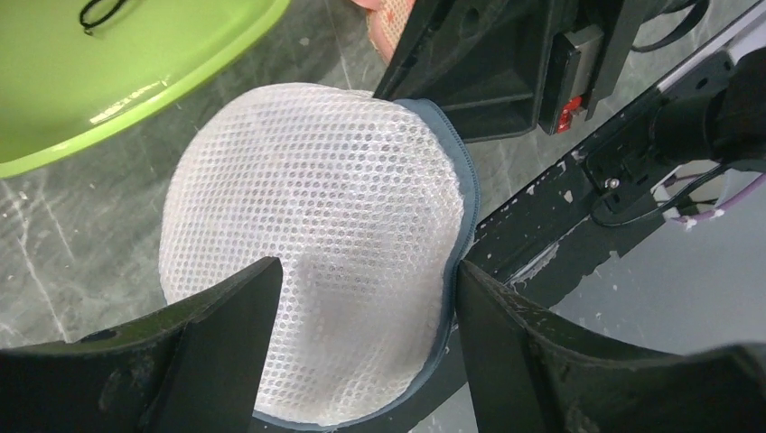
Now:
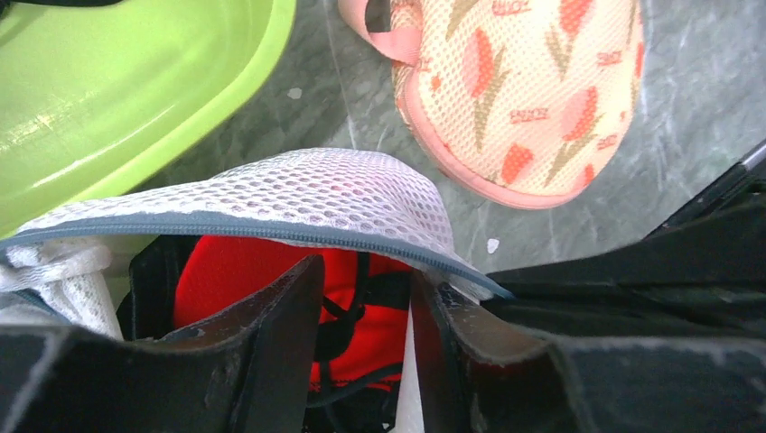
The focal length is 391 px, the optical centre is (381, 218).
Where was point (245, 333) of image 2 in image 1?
on the gripper
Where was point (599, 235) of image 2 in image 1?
[539, 141]
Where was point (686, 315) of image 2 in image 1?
moved
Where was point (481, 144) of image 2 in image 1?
hidden
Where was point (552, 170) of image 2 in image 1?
hidden
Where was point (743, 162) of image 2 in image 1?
[658, 85]
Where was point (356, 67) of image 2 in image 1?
[345, 22]
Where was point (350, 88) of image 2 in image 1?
[342, 37]
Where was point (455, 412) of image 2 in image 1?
on the gripper
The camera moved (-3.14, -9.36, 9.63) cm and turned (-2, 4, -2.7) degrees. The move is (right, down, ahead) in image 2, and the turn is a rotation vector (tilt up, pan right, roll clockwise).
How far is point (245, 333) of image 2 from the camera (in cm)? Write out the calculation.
In image 1: it moves with the camera, so can't triangulate
Depth ≈ 7.7 cm
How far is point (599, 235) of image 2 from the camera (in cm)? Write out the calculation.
In image 1: (539, 141)
Lens distortion: small
Corrected for the turn = (539, 141) rotated by (2, -4, 2.7) degrees = (513, 136)
Parallax in y = 136 - 235 = -99 px
Pixels from centre = 136 - 218 = -82 px
Depth = (focal length × move down - pixels from centre × move ahead) / parallax = (391 × (-9.36) - (-82) × 9.63) / (-99) = (-3659.76 - (-789.66)) / (-99) = -2870.1 / (-99) = 29.0 cm
